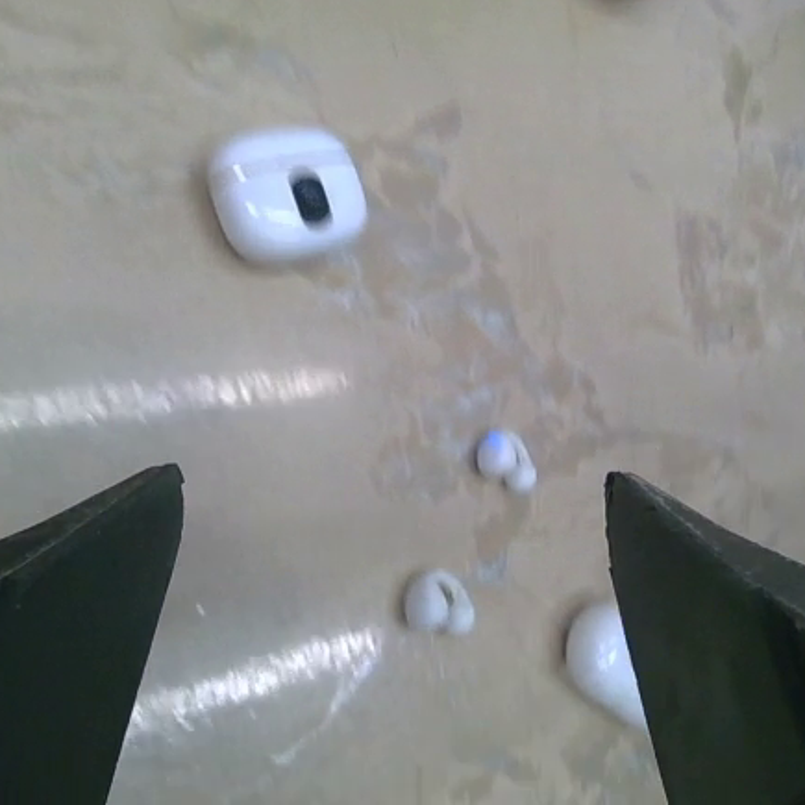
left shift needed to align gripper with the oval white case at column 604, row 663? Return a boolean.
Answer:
False
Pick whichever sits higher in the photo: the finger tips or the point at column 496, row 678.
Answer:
The finger tips
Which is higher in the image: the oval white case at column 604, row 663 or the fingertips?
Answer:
The fingertips
